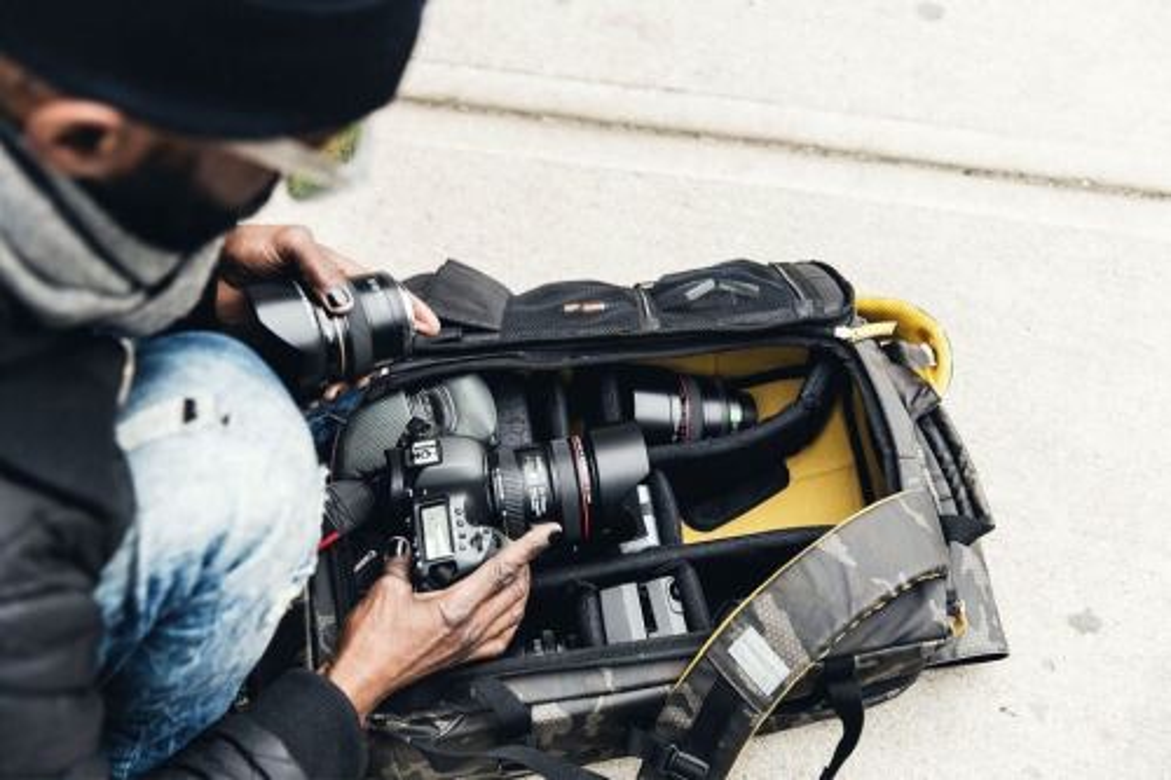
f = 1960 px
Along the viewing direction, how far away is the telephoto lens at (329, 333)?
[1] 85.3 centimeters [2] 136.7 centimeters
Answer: [2]
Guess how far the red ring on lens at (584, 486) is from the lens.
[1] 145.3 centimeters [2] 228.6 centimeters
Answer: [1]
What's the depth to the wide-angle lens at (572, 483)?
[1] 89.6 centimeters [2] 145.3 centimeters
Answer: [2]
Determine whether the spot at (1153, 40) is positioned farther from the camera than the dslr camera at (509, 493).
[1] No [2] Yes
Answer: [2]
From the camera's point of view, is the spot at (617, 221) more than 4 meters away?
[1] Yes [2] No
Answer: [2]
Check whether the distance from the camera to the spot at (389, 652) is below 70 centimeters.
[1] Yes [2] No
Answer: [2]
